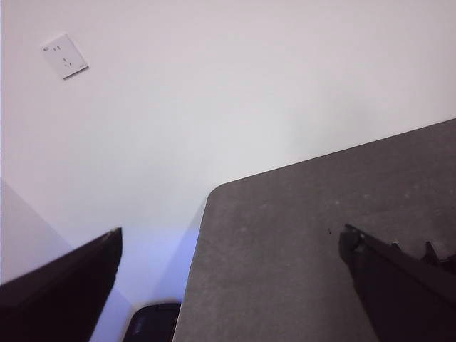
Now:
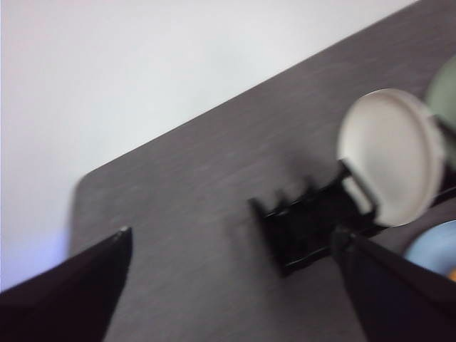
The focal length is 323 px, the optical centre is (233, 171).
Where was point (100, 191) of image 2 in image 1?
[232, 202]
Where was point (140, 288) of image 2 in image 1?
[255, 299]
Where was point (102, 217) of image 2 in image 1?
[230, 225]
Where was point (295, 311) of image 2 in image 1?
out of view
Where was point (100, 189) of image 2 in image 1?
[232, 201]
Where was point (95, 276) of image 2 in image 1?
on the gripper
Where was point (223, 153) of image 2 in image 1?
[360, 192]
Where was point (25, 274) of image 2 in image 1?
[148, 260]
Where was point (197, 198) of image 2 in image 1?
[325, 229]
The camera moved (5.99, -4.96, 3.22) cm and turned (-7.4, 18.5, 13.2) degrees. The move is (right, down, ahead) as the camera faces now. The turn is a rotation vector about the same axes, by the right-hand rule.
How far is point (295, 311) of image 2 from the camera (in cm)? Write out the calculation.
Same point in image 1: out of view, so can't triangulate
Estimated depth ~ 49.5 cm
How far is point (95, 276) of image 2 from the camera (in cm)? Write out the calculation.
Same point in image 1: it moves with the camera, so can't triangulate
Estimated depth ~ 10.1 cm
